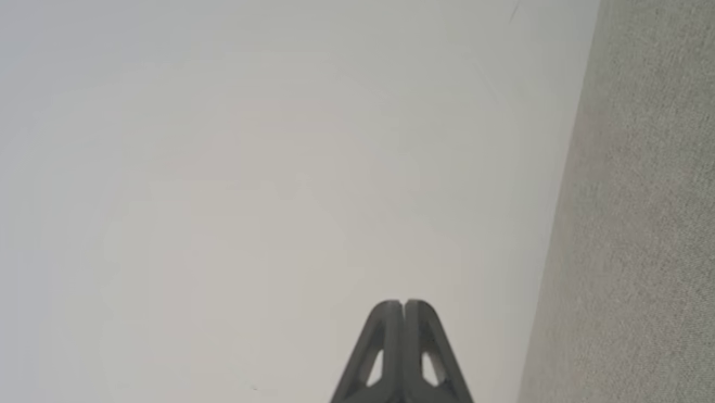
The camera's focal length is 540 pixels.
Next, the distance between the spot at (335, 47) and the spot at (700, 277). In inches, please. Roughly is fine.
Looks like 15 inches.
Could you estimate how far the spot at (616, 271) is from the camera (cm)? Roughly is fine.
I'd estimate 28 centimeters.
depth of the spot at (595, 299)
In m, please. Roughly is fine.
The spot at (595, 299) sits about 0.31 meters away.
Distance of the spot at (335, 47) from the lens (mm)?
The camera is 501 millimeters from the spot at (335, 47).
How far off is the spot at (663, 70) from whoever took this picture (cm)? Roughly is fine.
I'd estimate 24 centimeters.
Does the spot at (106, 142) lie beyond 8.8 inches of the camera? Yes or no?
Yes.
